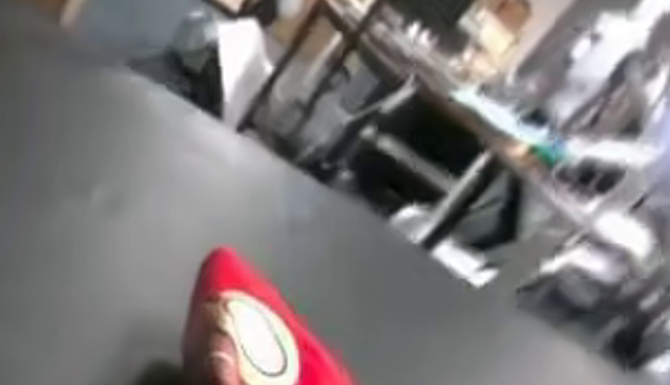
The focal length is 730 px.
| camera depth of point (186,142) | 50.4 centimetres. |
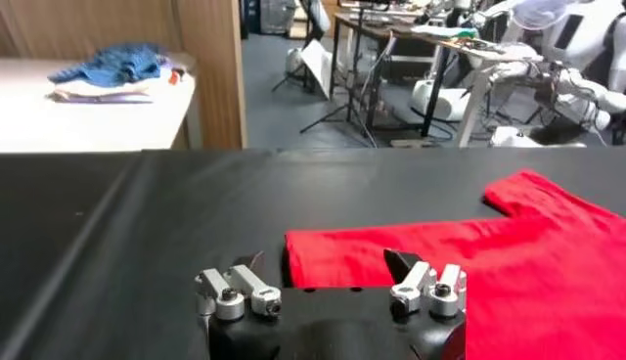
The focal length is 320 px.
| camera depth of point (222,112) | 103.2 centimetres. |
